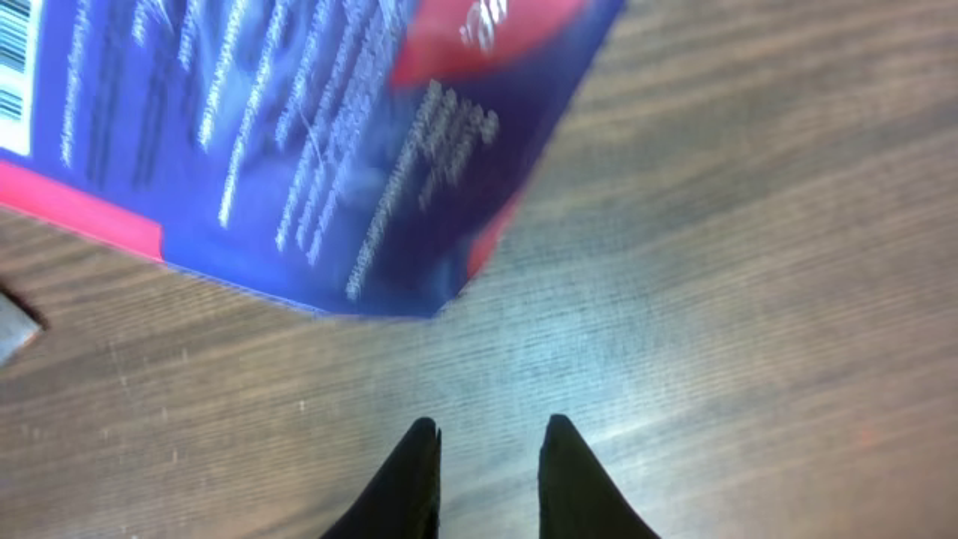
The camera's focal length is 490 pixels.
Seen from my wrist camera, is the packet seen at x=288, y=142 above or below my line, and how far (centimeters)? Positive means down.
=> -5.4
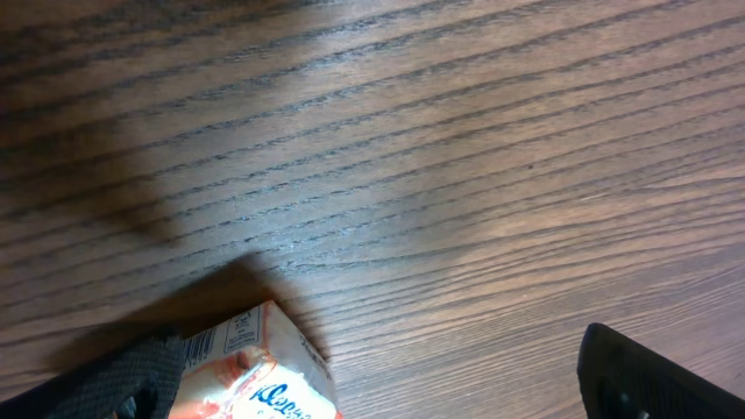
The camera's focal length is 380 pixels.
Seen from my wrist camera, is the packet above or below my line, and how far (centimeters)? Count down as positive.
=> 1.9
